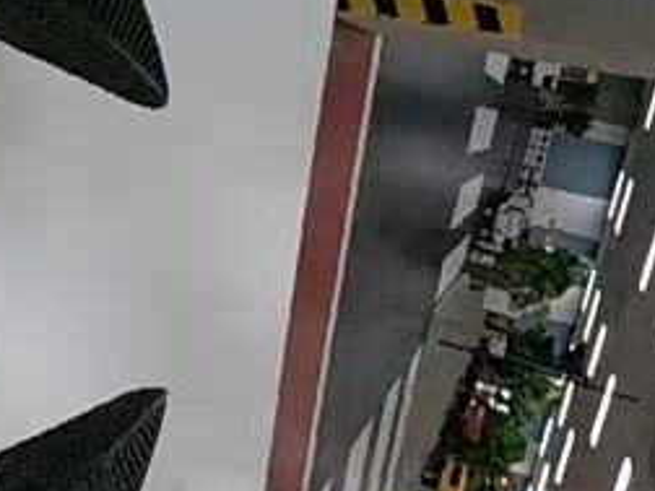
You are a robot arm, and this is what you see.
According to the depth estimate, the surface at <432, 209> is 17.2 feet from the camera.
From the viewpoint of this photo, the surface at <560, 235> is 38.9 feet away.
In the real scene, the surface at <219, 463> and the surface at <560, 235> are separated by 40.9 feet, point to point.
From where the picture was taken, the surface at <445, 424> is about 31.2 feet away.
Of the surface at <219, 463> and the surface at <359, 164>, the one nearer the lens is the surface at <219, 463>.
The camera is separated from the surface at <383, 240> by 13.0 feet.
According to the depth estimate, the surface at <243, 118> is 1.4 feet from the camera.
